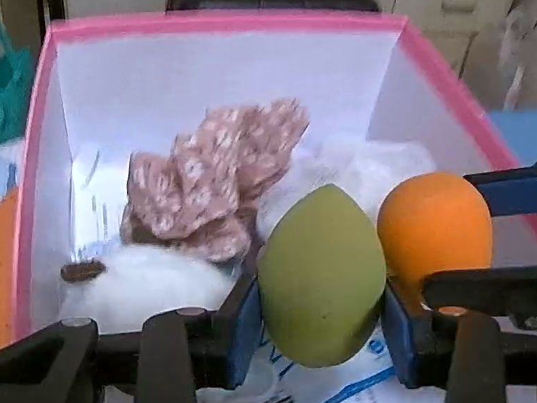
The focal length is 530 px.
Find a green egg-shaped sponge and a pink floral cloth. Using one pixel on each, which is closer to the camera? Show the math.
Green egg-shaped sponge: at (323, 272), depth ≈ 13.4 cm
Pink floral cloth: at (191, 199), depth ≈ 19.4 cm
Depths: 13.4 < 19.4
Closer to the camera: green egg-shaped sponge
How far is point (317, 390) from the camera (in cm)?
22.3
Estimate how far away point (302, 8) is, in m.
0.820
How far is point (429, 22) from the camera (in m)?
1.203
